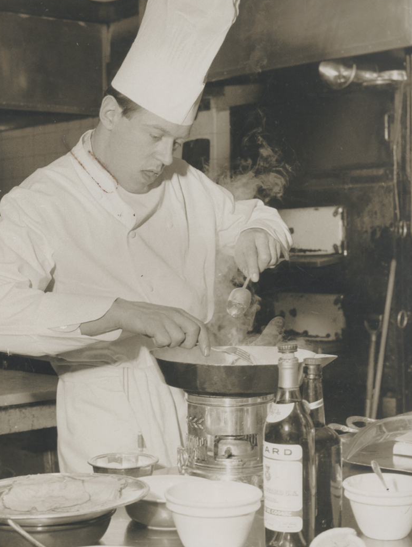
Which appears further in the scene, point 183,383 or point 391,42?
point 391,42

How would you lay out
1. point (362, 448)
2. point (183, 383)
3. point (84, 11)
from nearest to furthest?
point (183, 383)
point (362, 448)
point (84, 11)

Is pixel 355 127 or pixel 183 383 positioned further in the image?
pixel 355 127

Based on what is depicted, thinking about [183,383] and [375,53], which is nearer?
[183,383]

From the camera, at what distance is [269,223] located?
2144mm

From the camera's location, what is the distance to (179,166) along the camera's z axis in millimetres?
2322

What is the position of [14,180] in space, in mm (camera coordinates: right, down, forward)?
(-1202, -584, 4331)

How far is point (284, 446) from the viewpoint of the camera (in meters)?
1.00

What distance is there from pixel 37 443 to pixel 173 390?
1358 millimetres

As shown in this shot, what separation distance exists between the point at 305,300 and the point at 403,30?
53.2 inches

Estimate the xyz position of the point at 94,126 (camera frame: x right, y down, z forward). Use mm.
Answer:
(-687, -906, 4241)

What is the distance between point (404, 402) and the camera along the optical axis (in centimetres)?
330

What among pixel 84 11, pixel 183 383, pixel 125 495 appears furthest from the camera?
pixel 84 11

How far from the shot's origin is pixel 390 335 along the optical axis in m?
3.28

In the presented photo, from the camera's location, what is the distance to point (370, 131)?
10.7 ft

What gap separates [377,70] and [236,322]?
1352mm

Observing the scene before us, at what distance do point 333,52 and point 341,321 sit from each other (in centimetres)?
131

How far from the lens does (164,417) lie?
2024 mm

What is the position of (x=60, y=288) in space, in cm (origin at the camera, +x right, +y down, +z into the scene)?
(-42, 4, 199)

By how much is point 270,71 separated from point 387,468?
8.29 feet

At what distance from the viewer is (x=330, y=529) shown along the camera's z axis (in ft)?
3.39

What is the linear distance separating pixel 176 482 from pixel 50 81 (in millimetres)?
3263

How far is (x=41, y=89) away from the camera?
13.1 feet
